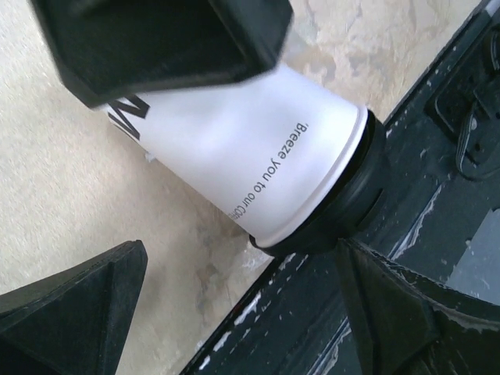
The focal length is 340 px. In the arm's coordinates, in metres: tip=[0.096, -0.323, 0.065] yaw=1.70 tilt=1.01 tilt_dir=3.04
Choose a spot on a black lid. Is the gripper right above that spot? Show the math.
Black lid: at (133, 46)
Going straight down, the gripper lands at: (213, 244)
Error right in the image: about -0.047 m
Error up in the image: about 0.050 m
Image right, in the arm's axes = (cos(yaw), sin(yaw)) = (cos(1.70), sin(1.70)) = (-0.129, 0.992)
Image up, in the arm's axes = (-sin(yaw), cos(yaw)) = (-0.992, -0.129)
Move = error right * image right + error up * image up = -0.047 * (-0.129, 0.992) + 0.050 * (-0.992, -0.129) = (-0.044, -0.053) m
New position = tip + move = (0.096, -0.323) + (-0.044, -0.053) = (0.052, -0.376) m
Length of the move = sqrt((-0.044)^2 + (-0.053)^2) = 0.069 m
Lined up (within 0.02 m)? 0.069 >= 0.02, so no
